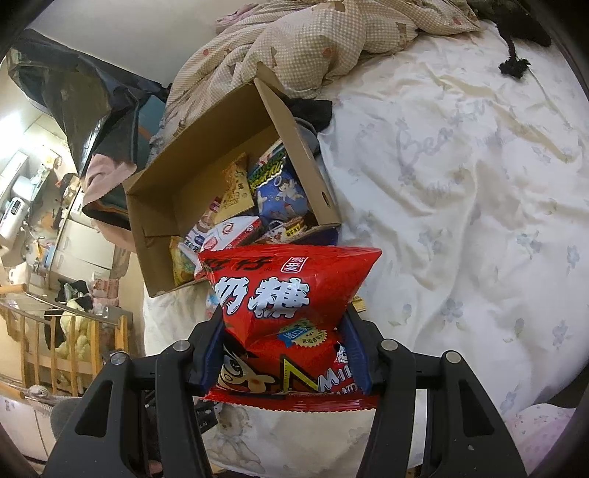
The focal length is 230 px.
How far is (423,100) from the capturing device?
22.8cm

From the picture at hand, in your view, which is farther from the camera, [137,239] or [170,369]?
[137,239]

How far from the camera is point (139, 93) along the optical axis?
0.855 m

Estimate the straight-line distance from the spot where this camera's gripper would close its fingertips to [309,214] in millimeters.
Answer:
120

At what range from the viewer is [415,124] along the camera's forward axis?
22.8 centimetres

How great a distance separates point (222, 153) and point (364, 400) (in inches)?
13.94

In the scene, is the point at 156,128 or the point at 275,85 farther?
the point at 156,128

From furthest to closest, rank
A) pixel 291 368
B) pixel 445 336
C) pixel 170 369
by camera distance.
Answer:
pixel 445 336 → pixel 291 368 → pixel 170 369

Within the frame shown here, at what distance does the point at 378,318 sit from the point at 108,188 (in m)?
0.713

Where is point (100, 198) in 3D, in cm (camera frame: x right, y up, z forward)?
(-54.6, 13.6, 49.6)

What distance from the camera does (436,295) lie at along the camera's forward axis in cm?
17.0

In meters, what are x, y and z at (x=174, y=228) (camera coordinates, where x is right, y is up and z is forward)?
(-0.203, 0.028, 0.380)

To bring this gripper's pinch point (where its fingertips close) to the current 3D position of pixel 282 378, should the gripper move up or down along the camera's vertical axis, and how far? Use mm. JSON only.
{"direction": "down", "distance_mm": 20}

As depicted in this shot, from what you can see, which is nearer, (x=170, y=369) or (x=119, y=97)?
(x=170, y=369)

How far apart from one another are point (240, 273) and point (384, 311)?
16.1 centimetres

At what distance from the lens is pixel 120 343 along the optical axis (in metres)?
1.166

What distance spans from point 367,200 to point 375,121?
0.130m

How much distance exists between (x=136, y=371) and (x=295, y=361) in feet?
0.210

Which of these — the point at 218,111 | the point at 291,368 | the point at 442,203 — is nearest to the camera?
the point at 291,368

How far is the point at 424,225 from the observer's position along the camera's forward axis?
19.9 centimetres

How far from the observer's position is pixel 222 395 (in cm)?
9.0

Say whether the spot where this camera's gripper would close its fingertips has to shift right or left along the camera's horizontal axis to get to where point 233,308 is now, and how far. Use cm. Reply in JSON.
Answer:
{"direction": "left", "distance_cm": 2.3}

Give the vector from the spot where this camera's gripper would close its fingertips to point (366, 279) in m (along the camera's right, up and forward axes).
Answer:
(0.082, 0.000, 0.092)

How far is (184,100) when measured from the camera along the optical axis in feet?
1.873

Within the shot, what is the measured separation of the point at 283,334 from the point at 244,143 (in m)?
0.304

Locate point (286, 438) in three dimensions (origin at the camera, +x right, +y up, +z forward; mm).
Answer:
(1, -225, 190)

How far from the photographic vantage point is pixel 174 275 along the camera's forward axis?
33.0 cm
